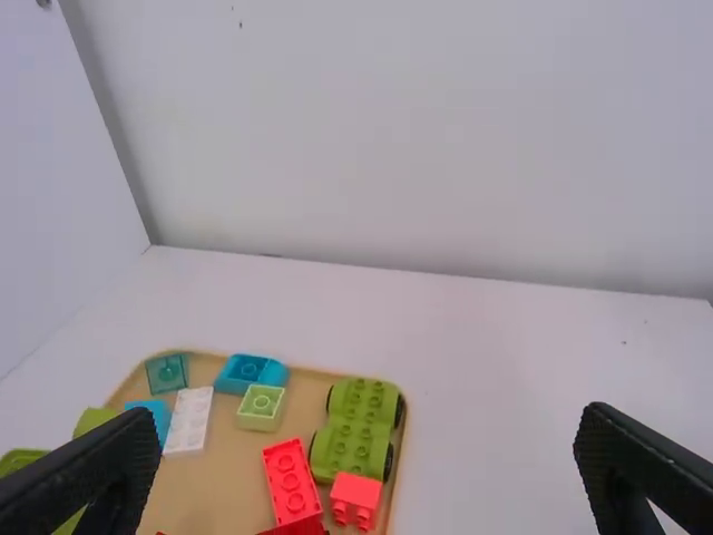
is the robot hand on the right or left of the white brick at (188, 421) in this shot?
right
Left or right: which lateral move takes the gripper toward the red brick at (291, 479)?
left
